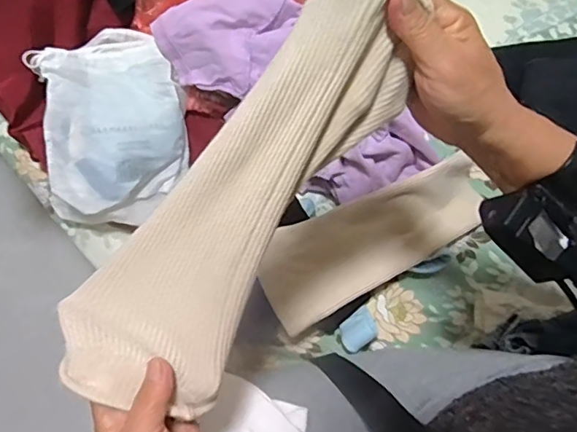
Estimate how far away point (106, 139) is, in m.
0.564
